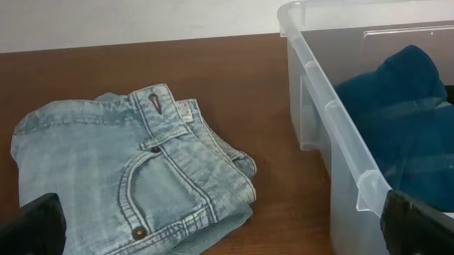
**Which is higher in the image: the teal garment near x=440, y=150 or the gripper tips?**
The teal garment near x=440, y=150

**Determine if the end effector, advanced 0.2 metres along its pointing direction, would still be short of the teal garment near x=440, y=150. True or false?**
False

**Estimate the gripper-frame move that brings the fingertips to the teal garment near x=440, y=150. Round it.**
Right 0.17 metres, then down 0.08 metres, then forward 0.13 metres

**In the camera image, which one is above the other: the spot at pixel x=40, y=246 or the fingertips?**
The fingertips

